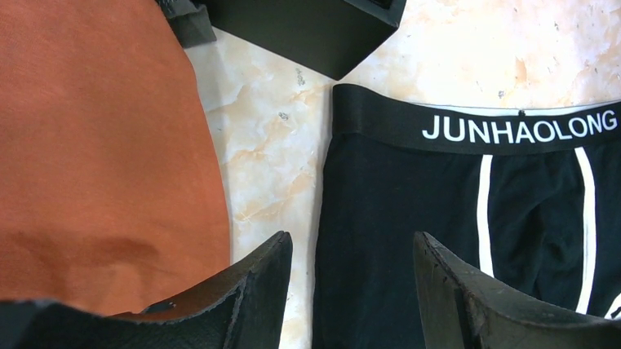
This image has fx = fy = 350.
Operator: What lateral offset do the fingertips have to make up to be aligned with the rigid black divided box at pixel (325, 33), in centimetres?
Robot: Maybe 1.3cm to the left.
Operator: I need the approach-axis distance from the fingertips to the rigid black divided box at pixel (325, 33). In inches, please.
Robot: 3.4in more.
